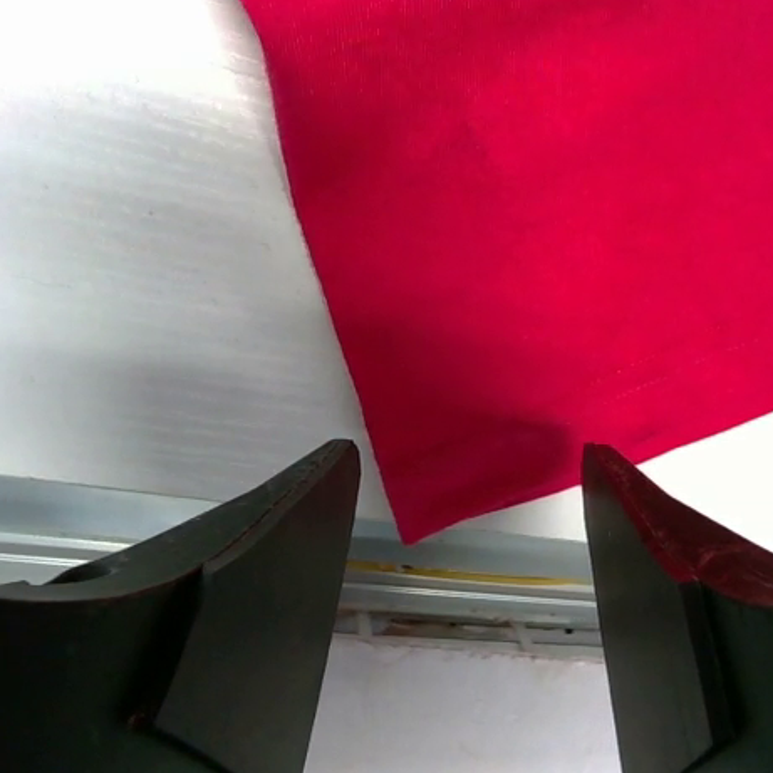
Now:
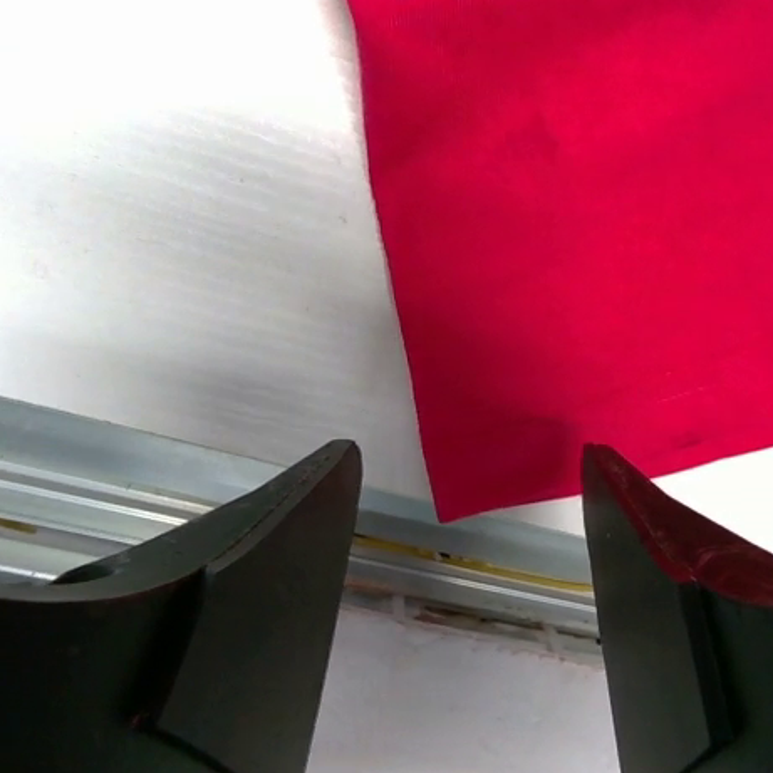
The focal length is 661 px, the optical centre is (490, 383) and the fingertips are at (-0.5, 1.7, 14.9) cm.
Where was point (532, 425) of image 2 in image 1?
[493, 434]
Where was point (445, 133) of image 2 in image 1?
[368, 150]
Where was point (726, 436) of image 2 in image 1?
[683, 425]
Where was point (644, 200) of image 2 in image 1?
[581, 201]
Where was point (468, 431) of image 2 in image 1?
[424, 448]
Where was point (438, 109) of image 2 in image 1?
[358, 126]
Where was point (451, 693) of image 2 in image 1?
[426, 702]
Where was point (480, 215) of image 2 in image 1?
[414, 230]
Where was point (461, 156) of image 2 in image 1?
[388, 172]
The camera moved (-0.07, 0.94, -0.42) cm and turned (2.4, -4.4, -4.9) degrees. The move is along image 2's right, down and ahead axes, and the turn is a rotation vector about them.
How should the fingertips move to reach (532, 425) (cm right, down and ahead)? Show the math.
In image 1: (493, 434)
Lens distortion: small
Corrected for the turn = (493, 434) rotated by (-2.4, 4.4, 4.9) degrees = (538, 464)
Parallax in y = 464 - 425 = 39 px
Pixels from centre = 464 - 383 = 81 px
Depth = (focal length * move down - pixels from centre * move ahead) / parallax = (661 * 0.94 - 81 * (-0.42)) / 39 = (621.34 - (-34.02)) / 39 = 655.36 / 39 = 16.8 cm
Right of the camera = (x - centre x) * depth / focal length = (532 - 490) * 16.8 / 661 = 1.1 cm
Down from the camera = (y - centre y) * depth / focal length = (425 - 383) * 16.8 / 661 = 1.1 cm
Offset = (right, down, depth) - fingertips = (1.1, 1.1, 16.8) - (-0.5, 1.7, 14.9) = (1.6, -0.6, 1.9) cm
Is that point where the fingertips would close? no
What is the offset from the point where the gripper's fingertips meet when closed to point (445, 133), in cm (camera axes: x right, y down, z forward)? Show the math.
In image 1: (368, 150)
Lens distortion: small
Corrected for the turn = (368, 150) rotated by (-2.4, 4.4, 4.9) degrees = (440, 176)
Parallax in y = 176 - 133 = 43 px
Pixels from centre = 176 - 383 = -207 px
Depth = (focal length * move down - pixels from centre * move ahead) / parallax = (661 * 0.94 - (-207) * (-0.42)) / 43 = (621.34 - 86.94) / 43 = 534.4 / 43 = 12.4 cm
Right of the camera = (x - centre x) * depth / focal length = (445 - 490) * 12.4 / 661 = -0.8 cm
Down from the camera = (y - centre y) * depth / focal length = (133 - 383) * 12.4 / 661 = -4.7 cm
Offset = (right, down, depth) - fingertips = (-0.8, -4.7, 12.4) - (-0.5, 1.7, 14.9) = (-0.3, -6.4, -2.5) cm
Is that point where the fingertips would close? no
